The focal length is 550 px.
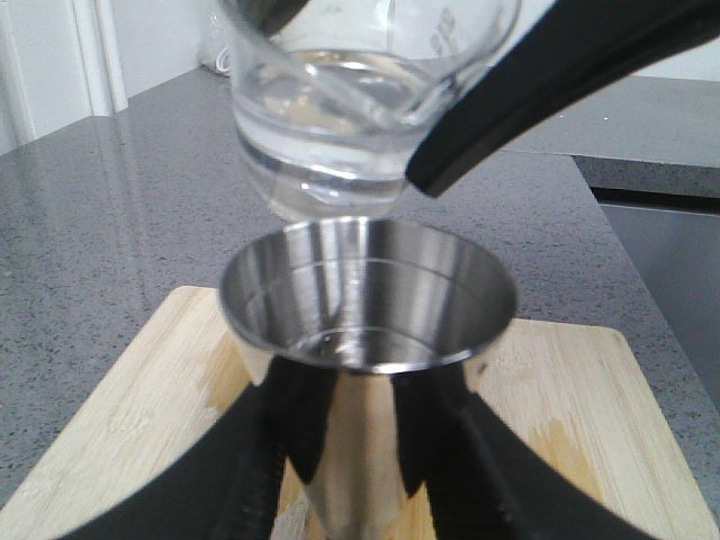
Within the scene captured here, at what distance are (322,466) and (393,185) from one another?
0.047 metres

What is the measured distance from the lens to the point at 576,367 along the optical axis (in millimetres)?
304

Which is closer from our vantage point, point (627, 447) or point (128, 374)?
point (627, 447)

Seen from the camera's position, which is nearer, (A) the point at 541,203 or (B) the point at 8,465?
(B) the point at 8,465

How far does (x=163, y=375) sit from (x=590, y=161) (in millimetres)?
585

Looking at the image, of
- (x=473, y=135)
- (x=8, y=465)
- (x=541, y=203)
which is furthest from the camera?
(x=541, y=203)

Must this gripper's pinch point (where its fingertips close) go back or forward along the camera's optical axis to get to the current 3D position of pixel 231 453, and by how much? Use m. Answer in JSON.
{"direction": "back", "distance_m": 0.037}

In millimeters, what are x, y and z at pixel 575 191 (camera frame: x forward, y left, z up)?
(585, -225, 58)

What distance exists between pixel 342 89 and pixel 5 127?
667 mm

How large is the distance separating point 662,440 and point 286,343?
22.8 centimetres

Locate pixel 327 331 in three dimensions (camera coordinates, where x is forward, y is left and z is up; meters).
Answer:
(0.114, 0.007, -0.017)

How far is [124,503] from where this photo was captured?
0.219 ft

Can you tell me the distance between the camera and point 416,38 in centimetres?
13.4

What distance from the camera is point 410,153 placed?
0.092 meters

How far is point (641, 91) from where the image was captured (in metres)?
1.056

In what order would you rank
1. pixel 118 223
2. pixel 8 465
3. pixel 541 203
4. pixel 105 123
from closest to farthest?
1. pixel 8 465
2. pixel 118 223
3. pixel 541 203
4. pixel 105 123

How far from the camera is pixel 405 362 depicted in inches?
4.58

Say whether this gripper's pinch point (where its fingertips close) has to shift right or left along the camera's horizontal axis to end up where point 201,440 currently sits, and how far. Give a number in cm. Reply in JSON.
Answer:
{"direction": "left", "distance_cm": 2.3}

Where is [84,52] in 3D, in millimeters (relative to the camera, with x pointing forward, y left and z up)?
(711, 350, 248)

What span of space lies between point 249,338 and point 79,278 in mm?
365

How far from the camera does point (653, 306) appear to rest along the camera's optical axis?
394 mm

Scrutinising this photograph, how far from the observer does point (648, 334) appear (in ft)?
1.196

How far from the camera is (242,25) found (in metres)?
0.084

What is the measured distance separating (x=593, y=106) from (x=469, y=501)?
948 mm

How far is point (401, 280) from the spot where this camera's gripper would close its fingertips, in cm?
2.8

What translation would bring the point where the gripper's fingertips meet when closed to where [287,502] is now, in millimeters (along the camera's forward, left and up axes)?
(107, 29, -69)
